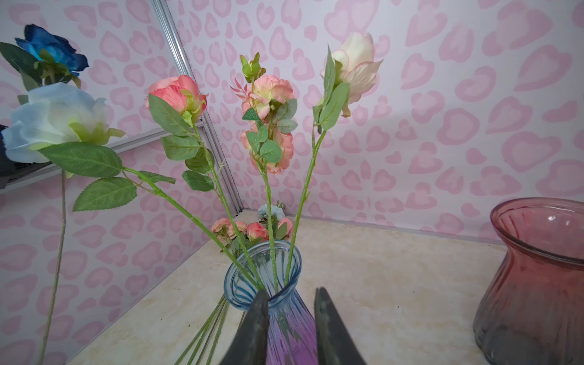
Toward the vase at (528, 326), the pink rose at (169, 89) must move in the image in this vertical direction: down.
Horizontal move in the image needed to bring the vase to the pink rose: left.
